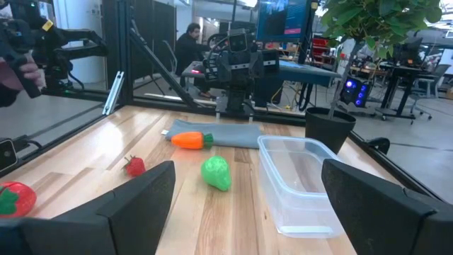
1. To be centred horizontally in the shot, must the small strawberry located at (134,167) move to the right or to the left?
right
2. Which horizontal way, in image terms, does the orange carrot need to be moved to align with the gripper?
right
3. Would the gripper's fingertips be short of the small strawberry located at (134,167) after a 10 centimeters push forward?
yes
